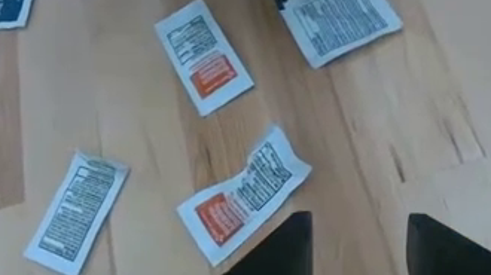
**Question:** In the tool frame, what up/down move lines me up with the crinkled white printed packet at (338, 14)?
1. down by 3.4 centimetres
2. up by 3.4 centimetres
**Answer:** 2. up by 3.4 centimetres

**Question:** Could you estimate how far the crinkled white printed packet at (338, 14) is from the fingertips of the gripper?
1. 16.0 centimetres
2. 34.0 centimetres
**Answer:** 1. 16.0 centimetres

